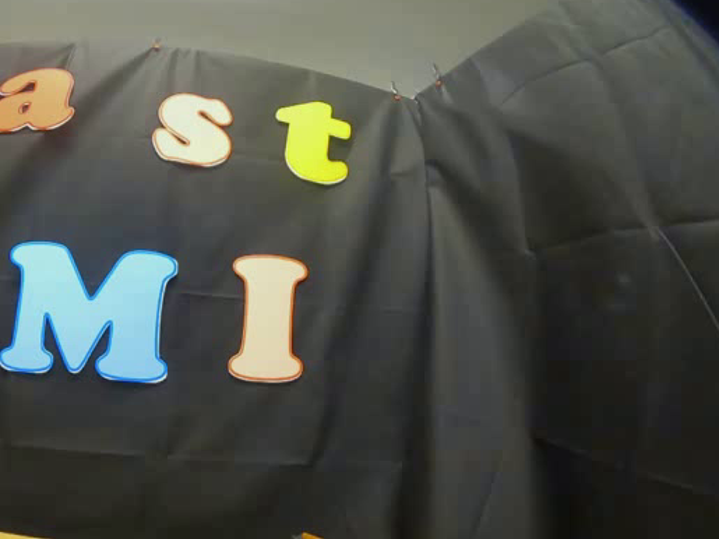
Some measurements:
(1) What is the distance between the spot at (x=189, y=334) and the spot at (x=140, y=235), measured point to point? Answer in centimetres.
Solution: 26.0
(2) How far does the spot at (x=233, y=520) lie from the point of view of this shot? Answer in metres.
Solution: 0.759
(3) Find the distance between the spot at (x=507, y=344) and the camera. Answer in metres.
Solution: 0.914
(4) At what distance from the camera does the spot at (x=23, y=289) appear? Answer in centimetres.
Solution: 70.5
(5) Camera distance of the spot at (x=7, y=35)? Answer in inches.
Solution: 32.4
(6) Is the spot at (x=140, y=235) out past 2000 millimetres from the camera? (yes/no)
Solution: No.
